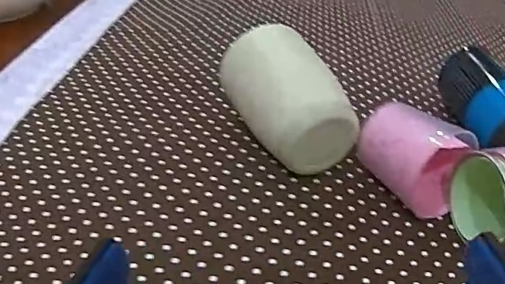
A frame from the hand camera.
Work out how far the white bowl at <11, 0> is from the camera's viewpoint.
497 millimeters
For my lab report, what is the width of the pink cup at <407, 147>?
69 millimeters
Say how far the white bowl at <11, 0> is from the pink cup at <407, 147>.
514 millimeters
